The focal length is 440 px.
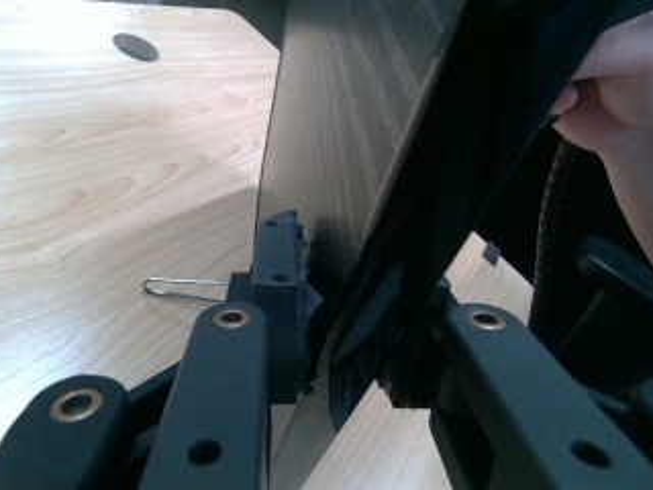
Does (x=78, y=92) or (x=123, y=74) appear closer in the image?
(x=78, y=92)

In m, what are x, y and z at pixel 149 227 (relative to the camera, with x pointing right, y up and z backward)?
(-0.131, 0.013, -0.317)

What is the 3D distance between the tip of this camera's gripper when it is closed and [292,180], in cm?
8.1

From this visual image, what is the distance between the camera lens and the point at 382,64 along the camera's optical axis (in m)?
0.072

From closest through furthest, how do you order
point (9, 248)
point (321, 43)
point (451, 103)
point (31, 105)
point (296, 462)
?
point (451, 103)
point (296, 462)
point (321, 43)
point (9, 248)
point (31, 105)

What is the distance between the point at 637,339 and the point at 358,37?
51.0cm

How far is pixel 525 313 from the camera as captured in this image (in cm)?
53.6

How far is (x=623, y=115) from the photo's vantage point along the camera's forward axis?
23.7 centimetres

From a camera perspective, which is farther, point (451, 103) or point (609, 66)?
point (609, 66)

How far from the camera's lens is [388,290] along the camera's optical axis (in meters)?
0.074

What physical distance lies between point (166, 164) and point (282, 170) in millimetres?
192

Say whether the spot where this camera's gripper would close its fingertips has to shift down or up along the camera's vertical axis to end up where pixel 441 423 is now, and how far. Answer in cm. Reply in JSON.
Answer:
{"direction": "down", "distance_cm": 3.0}

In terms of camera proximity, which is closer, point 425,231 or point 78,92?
point 425,231

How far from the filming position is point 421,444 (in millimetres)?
331

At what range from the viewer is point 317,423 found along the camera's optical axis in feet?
0.322

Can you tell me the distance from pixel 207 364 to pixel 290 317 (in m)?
0.024

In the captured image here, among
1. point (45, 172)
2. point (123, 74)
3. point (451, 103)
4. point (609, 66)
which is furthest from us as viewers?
point (123, 74)

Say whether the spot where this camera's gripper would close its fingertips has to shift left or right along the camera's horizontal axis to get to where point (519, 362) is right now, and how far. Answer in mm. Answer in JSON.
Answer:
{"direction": "right", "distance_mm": 29}

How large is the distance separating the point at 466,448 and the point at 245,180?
1.199 feet

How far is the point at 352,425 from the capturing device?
30.7 cm

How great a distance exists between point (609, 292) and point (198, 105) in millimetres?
454

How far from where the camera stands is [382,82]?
0.231ft

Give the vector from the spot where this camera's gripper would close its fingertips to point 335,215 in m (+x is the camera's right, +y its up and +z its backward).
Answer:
(0.002, 0.008, 0.023)

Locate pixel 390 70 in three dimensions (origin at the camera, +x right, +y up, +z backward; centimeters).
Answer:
(0.9, 2.6, -6.7)

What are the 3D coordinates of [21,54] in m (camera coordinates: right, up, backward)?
(-0.264, 0.165, -0.358)

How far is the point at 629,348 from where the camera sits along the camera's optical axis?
0.478 m

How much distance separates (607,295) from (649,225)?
0.187m
